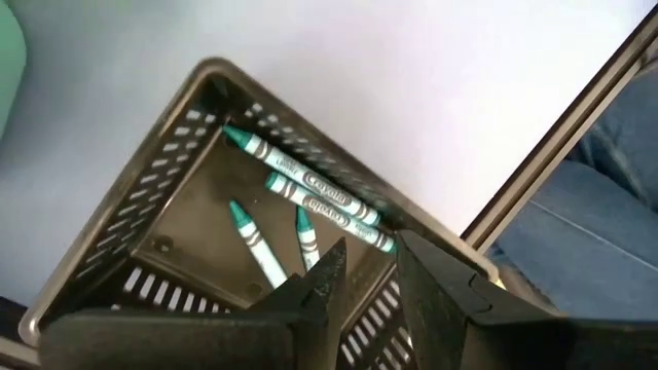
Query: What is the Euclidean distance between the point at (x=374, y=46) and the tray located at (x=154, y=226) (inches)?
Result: 5.5 inches.
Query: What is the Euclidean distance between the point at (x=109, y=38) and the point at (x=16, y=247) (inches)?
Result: 4.0 inches.
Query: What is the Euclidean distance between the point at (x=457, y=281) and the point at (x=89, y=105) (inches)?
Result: 6.2 inches.
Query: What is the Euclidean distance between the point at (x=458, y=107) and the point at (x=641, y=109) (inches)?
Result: 15.8 inches.
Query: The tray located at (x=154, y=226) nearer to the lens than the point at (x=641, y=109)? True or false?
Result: True.
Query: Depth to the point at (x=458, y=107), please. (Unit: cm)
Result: 18.9 centimeters.
